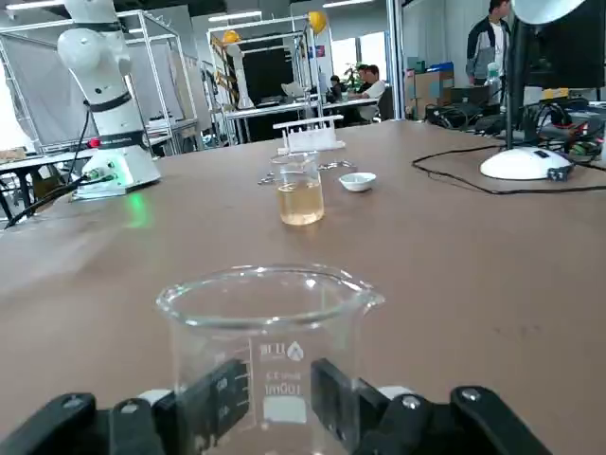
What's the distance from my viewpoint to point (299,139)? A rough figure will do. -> approx. 119 cm
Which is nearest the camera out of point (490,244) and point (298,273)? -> point (298,273)
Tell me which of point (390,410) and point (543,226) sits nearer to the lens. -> point (390,410)
